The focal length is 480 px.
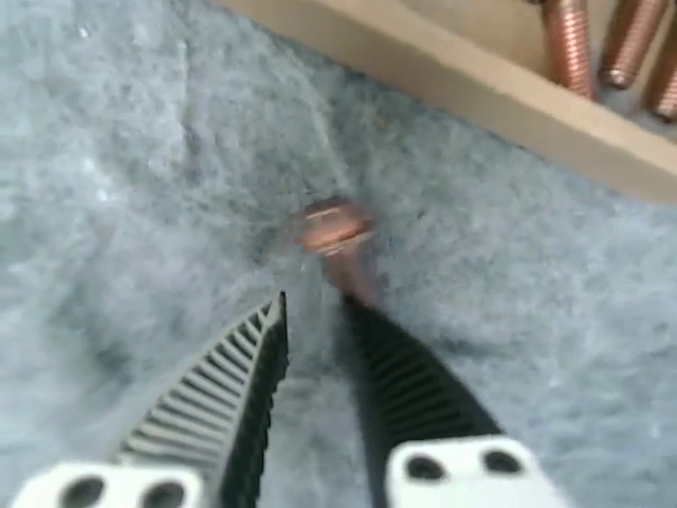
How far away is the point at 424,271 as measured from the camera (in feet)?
0.472

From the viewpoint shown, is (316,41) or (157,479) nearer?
(157,479)

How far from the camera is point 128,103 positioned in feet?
0.409

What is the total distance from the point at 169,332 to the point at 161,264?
2.0cm

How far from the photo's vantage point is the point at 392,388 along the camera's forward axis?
94 mm

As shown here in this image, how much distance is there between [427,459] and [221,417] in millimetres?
40

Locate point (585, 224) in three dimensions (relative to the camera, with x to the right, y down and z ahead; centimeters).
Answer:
(7.7, -1.0, 14.7)

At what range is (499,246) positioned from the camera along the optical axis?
0.145m

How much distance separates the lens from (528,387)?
0.154m

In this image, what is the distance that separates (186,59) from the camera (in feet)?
0.409

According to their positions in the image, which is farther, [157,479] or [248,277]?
[248,277]

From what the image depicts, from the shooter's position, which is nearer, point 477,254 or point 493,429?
point 493,429

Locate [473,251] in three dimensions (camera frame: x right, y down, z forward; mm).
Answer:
(42, -1, 145)

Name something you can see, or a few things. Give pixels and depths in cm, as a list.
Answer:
- copper bolt (333,236): 12.4 cm

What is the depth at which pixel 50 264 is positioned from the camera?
12.7cm

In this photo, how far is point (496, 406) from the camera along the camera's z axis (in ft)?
0.501

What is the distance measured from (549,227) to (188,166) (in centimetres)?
10.7
